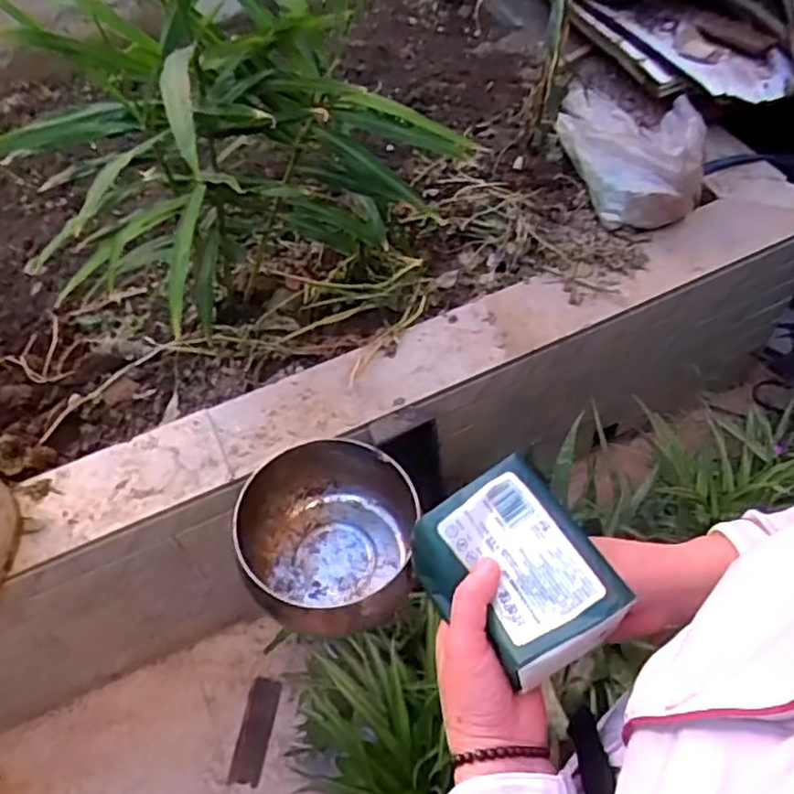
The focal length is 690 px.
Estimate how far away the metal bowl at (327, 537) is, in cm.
56.3
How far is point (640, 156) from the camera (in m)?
1.248
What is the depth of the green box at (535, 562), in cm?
43.9
